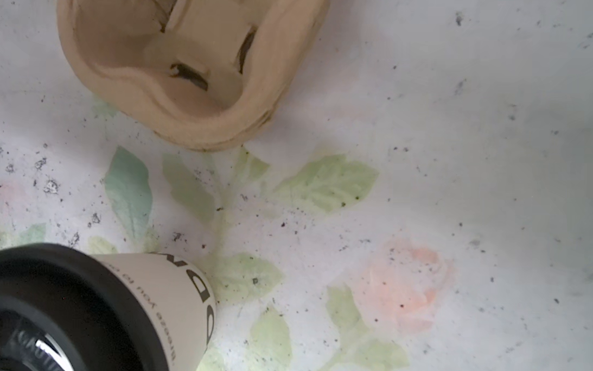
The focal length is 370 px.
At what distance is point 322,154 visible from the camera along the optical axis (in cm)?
20.3

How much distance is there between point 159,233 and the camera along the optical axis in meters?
0.206

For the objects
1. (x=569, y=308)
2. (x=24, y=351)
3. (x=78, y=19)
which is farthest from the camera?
(x=569, y=308)

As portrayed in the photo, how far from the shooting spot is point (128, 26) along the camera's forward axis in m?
0.173

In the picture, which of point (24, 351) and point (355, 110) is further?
point (355, 110)

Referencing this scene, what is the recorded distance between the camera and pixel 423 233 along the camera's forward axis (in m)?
0.199

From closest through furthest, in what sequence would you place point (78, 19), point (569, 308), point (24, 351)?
1. point (24, 351)
2. point (78, 19)
3. point (569, 308)

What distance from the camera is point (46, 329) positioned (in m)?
0.082

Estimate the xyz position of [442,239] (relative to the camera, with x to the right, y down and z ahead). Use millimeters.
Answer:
(70, 27, 198)

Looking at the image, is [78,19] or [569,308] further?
[569,308]

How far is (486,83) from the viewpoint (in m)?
0.202

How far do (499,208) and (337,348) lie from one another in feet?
0.337

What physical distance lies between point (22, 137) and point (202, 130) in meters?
0.159

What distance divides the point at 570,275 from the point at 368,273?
0.089 m

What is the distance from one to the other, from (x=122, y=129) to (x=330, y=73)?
124 mm

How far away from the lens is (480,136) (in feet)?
0.658

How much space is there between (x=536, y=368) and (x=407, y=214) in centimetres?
9.1

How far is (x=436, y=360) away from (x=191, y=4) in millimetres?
209

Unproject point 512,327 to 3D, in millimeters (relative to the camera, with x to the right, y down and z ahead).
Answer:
(102, 66, 195)

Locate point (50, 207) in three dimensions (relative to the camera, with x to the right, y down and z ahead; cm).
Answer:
(-15.9, 1.2, 21.0)

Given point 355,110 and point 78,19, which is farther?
point 355,110

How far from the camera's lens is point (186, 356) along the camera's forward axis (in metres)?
0.119

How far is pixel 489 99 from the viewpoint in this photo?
20.1 cm
